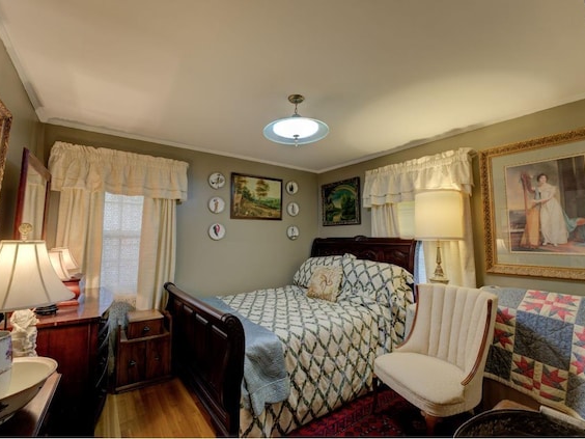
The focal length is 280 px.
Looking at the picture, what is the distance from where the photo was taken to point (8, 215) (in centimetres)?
170

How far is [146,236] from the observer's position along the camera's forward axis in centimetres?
285

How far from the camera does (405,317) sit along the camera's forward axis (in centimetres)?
261

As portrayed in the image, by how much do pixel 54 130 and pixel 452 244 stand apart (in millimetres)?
3829

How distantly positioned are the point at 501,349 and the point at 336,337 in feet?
3.71

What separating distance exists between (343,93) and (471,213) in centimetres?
168

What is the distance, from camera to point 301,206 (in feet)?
13.6

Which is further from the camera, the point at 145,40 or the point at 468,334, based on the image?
the point at 468,334

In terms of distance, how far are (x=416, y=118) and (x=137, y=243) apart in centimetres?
295

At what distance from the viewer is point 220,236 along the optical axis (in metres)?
3.37

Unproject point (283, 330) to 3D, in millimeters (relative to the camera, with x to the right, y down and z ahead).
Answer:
(-64, 818, 2055)

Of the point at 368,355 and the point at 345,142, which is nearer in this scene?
the point at 368,355

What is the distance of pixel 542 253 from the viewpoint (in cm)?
219

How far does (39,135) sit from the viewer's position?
2378 millimetres

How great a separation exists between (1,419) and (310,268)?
300cm

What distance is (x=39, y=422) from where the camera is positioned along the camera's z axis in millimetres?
910

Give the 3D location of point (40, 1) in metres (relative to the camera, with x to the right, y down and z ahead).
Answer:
(-1.13, -0.98, 1.26)

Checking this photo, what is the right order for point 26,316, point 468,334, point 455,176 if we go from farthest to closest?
point 455,176 > point 468,334 > point 26,316

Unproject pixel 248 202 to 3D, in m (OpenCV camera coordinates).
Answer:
(-0.57, -0.22, 3.63)

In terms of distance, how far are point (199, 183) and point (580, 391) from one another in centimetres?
348

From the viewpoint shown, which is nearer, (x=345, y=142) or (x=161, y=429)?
(x=161, y=429)

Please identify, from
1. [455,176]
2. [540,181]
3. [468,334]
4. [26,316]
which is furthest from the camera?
[455,176]

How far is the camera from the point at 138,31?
1.44 m
